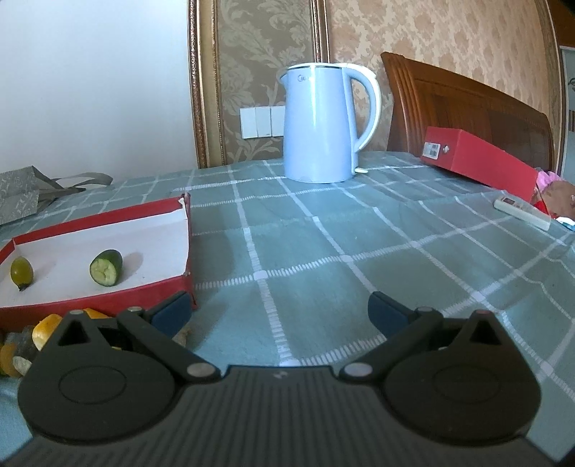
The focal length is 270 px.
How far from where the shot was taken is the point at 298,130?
482 mm

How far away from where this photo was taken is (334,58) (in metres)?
0.72

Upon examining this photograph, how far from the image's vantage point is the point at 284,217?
1.173 ft

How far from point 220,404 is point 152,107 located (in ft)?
2.78

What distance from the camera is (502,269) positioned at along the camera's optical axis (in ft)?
0.71

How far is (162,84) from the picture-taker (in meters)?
0.67

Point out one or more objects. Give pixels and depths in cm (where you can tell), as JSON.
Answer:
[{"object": "remote", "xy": [521, 212]}, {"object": "blue kettle", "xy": [320, 122], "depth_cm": 46.1}, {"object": "red box", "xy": [478, 162], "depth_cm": 45.6}]

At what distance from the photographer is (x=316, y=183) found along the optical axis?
1.620 feet

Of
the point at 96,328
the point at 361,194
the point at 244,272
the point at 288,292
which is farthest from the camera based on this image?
the point at 361,194

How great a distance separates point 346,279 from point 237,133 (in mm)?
601

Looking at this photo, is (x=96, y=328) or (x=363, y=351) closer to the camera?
(x=96, y=328)

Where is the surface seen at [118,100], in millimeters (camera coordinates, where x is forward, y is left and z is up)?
(643, 497, 394)

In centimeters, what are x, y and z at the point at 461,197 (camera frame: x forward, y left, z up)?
(39.9, -32.4, 5.6)

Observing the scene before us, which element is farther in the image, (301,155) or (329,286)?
(301,155)

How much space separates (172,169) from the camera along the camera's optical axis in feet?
2.55

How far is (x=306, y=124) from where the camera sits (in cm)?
47.1

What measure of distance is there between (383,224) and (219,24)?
2.235 ft
